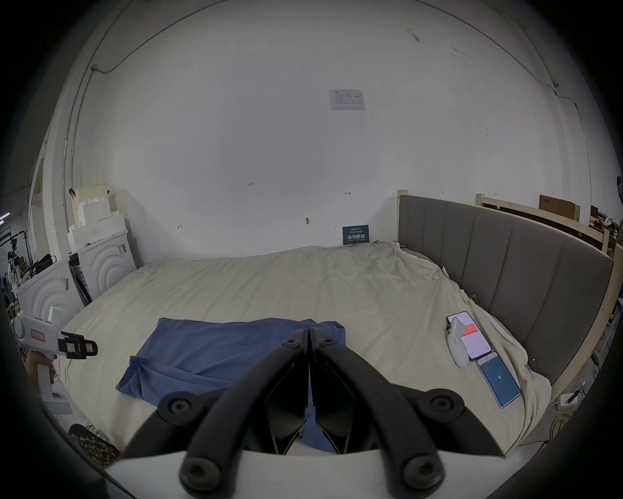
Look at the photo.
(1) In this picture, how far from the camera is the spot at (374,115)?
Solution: About 95.2 cm.
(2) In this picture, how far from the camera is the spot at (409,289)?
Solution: About 58.7 cm.
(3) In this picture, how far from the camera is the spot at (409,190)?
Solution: About 111.1 cm.
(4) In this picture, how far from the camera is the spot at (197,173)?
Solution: About 106.5 cm.
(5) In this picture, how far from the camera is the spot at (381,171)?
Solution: About 107.7 cm.
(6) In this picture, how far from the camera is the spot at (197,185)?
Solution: About 109.2 cm.
